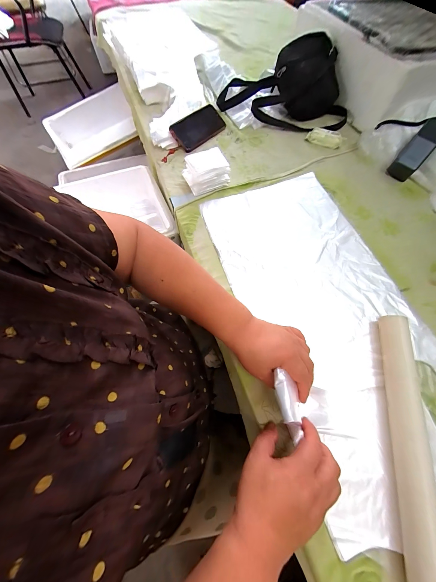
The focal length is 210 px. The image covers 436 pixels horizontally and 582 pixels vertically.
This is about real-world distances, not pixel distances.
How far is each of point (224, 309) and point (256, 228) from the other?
0.837 ft

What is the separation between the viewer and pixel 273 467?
0.802 ft

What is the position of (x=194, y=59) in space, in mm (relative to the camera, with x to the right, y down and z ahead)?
(-81, -795, 732)

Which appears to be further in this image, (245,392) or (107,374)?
(245,392)

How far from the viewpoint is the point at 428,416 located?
32.0 cm

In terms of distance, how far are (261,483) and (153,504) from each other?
12.1 cm

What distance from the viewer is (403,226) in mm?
471

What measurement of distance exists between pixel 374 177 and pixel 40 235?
2.276ft

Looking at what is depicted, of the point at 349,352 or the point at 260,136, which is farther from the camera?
the point at 260,136

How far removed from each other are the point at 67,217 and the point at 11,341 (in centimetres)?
12.9

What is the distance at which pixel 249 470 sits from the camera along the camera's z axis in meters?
0.250

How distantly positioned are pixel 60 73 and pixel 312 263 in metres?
2.508

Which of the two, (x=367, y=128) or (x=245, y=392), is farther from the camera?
(x=367, y=128)

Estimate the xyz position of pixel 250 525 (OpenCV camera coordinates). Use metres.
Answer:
(0.033, 0.239, 0.217)

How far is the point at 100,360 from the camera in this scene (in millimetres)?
178

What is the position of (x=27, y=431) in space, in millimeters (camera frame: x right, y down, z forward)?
(-113, 83, 125)

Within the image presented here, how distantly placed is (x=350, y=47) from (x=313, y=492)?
891mm

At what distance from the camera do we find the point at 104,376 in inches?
7.04

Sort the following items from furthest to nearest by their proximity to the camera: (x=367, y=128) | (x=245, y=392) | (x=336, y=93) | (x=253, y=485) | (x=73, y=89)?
(x=73, y=89) → (x=336, y=93) → (x=367, y=128) → (x=245, y=392) → (x=253, y=485)

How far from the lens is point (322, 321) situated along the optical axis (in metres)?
0.378

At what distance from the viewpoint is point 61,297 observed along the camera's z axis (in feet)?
0.541

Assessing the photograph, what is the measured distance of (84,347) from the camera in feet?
0.562

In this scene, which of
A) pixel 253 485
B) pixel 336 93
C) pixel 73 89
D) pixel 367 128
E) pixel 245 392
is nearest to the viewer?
pixel 253 485
